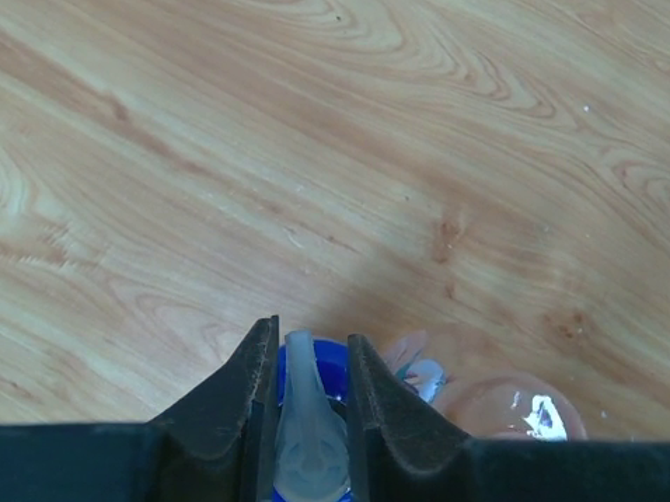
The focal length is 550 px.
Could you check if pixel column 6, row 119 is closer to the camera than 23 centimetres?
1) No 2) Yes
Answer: 1
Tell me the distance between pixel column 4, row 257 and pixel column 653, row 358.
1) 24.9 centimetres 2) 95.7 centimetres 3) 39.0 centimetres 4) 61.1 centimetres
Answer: 3
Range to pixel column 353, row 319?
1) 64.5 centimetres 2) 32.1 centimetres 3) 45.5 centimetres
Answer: 2
